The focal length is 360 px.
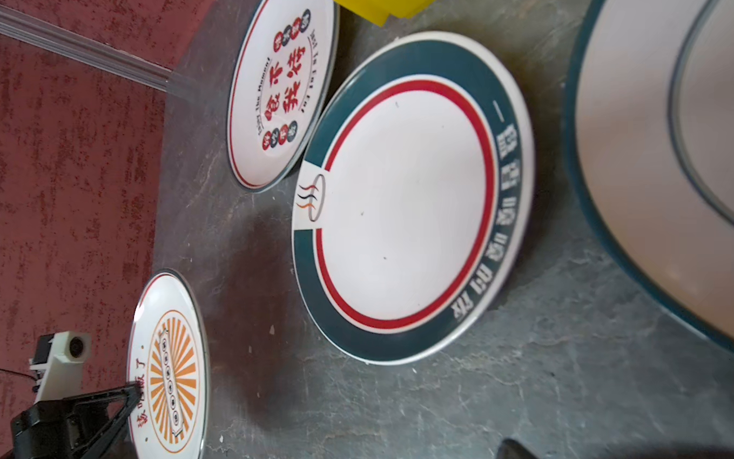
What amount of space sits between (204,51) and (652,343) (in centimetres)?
65.8

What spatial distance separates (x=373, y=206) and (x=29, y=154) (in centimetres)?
75.9

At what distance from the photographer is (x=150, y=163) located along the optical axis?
0.773 metres

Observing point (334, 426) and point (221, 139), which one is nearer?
point (334, 426)

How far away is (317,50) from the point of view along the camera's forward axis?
0.321 meters

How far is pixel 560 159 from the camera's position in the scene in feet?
0.574

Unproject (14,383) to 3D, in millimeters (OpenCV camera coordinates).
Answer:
(-639, 261, 548)

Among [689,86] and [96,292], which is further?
[96,292]

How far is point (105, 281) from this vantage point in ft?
2.214

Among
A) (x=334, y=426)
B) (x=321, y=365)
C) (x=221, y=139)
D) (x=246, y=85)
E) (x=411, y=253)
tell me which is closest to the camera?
(x=411, y=253)

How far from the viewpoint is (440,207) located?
0.208 m

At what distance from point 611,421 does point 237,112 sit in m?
0.407

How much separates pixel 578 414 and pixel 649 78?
120 millimetres

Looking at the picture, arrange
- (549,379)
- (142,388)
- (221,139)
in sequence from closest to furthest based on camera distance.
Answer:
(549,379)
(142,388)
(221,139)

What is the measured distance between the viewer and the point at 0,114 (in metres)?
0.593

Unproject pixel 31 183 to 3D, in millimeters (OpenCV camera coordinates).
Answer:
(-644, -86, 610)

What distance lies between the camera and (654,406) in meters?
0.141

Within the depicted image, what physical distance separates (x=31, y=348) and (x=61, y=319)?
67 millimetres

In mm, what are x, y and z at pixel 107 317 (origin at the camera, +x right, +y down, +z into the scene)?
(-538, 169, 668)

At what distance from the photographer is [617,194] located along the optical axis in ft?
0.476

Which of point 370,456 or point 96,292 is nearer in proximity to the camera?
point 370,456

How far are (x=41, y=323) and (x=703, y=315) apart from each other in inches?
34.02

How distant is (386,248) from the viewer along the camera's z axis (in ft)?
0.763
